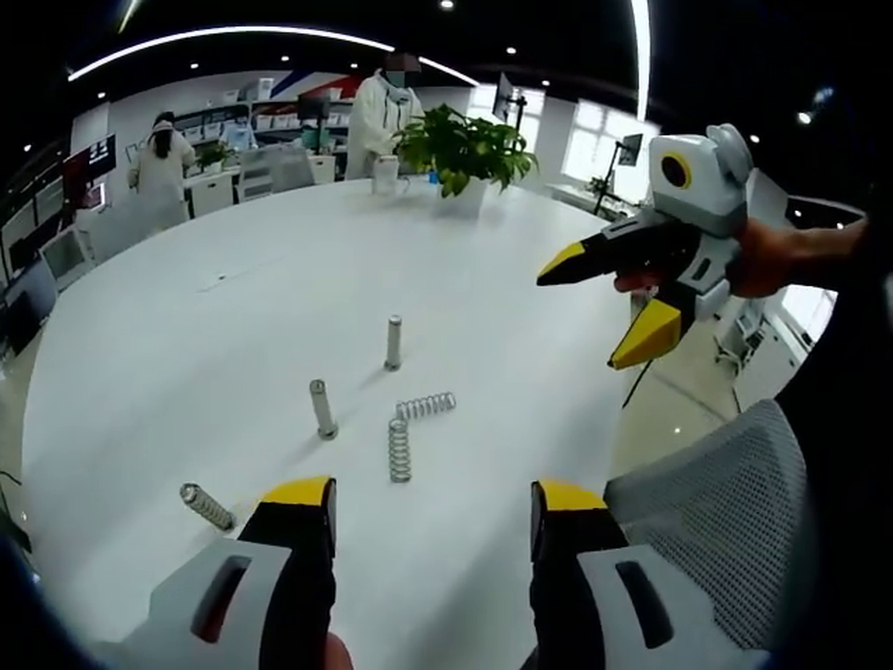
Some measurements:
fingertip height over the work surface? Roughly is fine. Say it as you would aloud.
Nine centimetres

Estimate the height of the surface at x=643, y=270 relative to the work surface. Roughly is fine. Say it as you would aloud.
Sixteen centimetres

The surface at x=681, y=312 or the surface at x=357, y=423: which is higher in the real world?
The surface at x=681, y=312

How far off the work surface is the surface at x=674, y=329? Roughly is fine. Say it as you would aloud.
Sixteen centimetres

